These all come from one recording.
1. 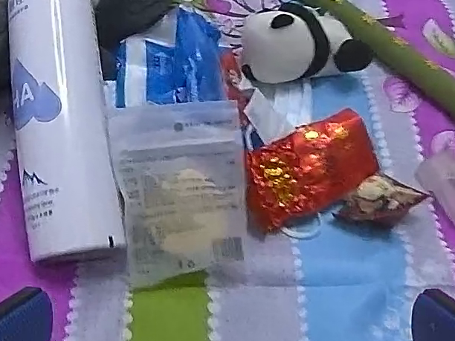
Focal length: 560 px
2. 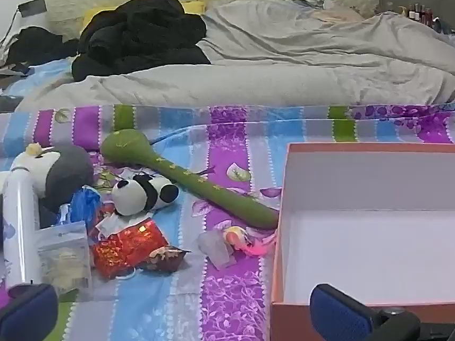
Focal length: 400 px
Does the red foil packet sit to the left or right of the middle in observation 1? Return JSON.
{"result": "right"}
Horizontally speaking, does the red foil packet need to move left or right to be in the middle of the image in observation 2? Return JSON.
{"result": "right"}
